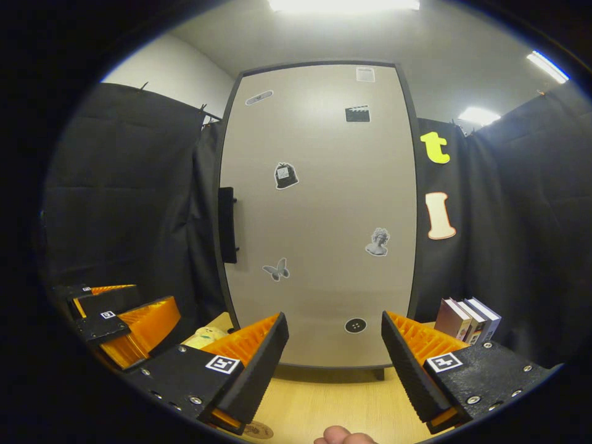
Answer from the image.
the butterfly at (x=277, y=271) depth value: 347 millimetres
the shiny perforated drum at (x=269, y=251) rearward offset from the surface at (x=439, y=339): Not in view
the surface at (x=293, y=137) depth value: 327 millimetres
